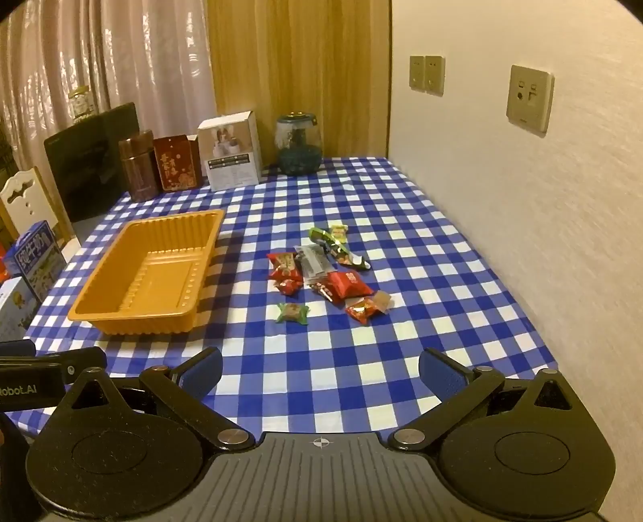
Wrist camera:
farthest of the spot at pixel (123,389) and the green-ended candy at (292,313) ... green-ended candy at (292,313)
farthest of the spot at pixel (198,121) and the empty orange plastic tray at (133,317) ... spot at pixel (198,121)
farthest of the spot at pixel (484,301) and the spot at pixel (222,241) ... spot at pixel (222,241)
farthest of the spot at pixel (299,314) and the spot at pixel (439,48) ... spot at pixel (439,48)
